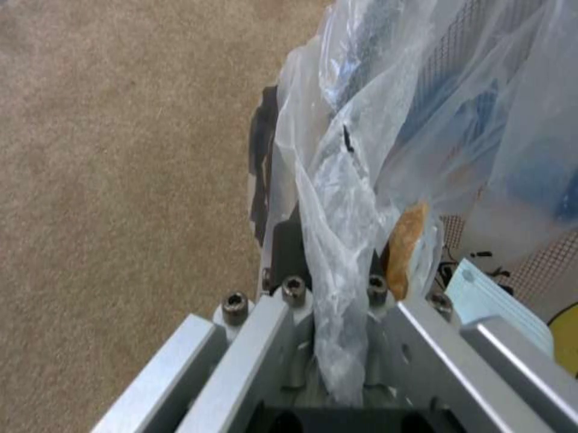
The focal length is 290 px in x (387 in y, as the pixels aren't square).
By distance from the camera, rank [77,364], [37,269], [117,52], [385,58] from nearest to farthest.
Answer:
[385,58], [77,364], [37,269], [117,52]

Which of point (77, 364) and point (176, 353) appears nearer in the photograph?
point (176, 353)

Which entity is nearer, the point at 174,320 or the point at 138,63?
the point at 174,320

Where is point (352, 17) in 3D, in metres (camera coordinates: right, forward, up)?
(0.026, 0.120, 0.063)

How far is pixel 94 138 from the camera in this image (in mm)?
341

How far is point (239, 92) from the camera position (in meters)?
0.415

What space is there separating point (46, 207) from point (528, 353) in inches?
15.42

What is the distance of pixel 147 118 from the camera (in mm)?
365

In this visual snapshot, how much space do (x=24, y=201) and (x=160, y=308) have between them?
170 millimetres

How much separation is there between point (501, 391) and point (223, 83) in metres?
0.417

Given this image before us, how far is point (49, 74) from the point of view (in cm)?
35.3

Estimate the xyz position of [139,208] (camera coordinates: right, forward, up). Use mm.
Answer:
(-165, 325, 9)

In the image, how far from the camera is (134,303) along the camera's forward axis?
0.282 m

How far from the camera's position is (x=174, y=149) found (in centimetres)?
35.7

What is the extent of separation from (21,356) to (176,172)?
0.187 m

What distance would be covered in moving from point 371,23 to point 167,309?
25.8 cm

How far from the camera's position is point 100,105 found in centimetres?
35.7

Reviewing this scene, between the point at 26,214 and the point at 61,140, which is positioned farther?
the point at 61,140

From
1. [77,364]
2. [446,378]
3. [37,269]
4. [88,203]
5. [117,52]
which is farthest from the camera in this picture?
[117,52]

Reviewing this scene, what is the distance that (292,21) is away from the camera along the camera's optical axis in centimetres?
51.3

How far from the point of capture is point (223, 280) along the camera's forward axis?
30.5 centimetres

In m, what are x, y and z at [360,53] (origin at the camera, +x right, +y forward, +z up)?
(0.029, 0.118, 0.050)

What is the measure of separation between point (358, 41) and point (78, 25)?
17.40 inches
